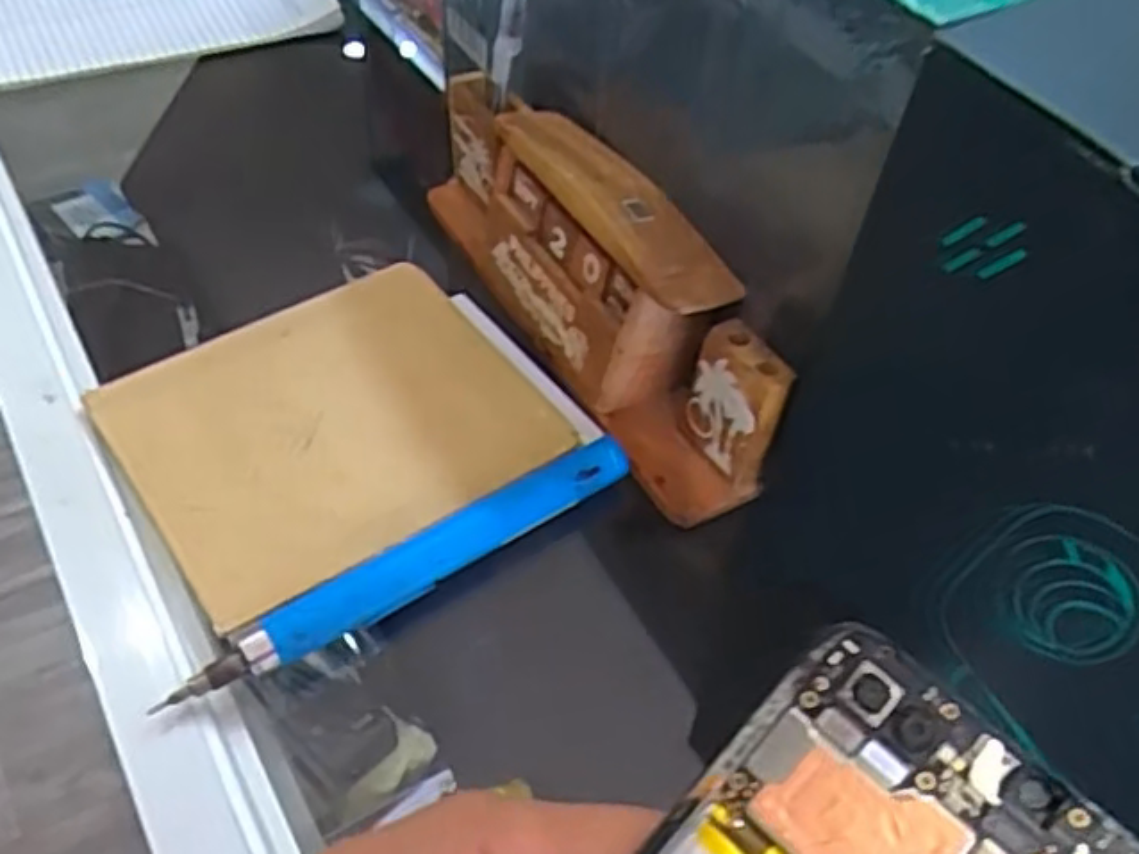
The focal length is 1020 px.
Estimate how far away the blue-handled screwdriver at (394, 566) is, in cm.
36.9
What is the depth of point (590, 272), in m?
0.421
